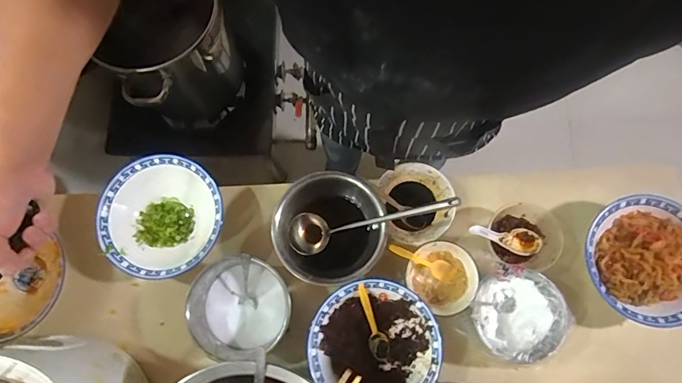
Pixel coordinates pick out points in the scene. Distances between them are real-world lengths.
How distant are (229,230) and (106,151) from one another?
618 millimetres

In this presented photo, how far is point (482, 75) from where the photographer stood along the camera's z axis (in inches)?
16.94

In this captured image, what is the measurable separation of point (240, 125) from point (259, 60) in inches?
7.49

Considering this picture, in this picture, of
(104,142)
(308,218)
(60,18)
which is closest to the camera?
(60,18)

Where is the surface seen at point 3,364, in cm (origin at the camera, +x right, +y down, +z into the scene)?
(-39.7, 20.4, 50.0)

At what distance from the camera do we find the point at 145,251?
0.693m

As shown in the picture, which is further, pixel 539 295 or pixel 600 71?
pixel 539 295

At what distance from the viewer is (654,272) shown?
60.8cm

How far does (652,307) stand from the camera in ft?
2.046

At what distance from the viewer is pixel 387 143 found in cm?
62.0

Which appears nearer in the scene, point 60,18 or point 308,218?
point 60,18

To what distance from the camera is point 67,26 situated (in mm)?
396

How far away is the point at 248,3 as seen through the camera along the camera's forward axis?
3.737ft

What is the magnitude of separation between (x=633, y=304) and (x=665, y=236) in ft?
0.366

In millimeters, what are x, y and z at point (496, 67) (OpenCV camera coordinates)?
(154, -123, 423)

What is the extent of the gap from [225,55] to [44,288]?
69.1 cm

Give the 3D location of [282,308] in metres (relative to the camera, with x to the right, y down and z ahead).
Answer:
(-0.095, 0.189, 0.687)

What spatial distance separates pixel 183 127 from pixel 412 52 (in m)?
0.915

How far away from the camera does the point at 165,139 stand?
1182mm

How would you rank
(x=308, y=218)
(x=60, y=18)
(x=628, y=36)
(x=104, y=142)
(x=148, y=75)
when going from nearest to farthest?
(x=628, y=36), (x=60, y=18), (x=308, y=218), (x=148, y=75), (x=104, y=142)

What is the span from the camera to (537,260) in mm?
674

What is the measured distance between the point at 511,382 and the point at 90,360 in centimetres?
62.4

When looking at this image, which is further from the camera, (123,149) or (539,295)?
(123,149)
